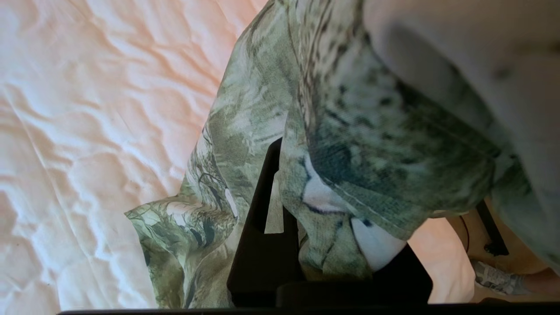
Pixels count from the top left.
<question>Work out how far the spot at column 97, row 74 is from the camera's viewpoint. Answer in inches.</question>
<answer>16.6in</answer>
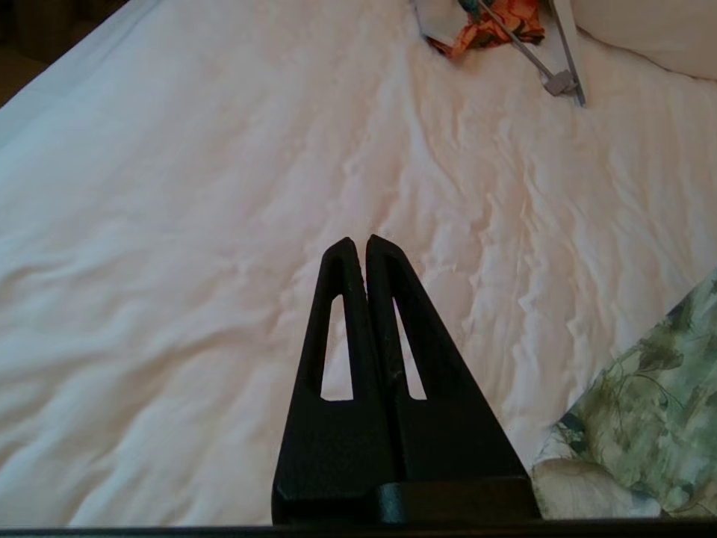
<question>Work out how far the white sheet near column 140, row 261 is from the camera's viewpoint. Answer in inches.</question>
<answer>17.4in</answer>
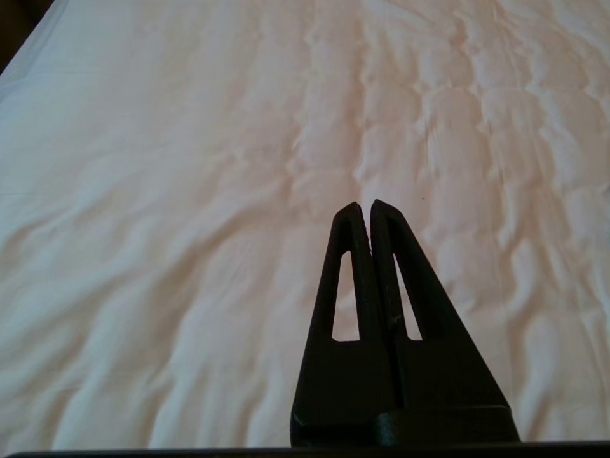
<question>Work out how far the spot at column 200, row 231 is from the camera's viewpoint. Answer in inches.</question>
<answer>14.1in</answer>
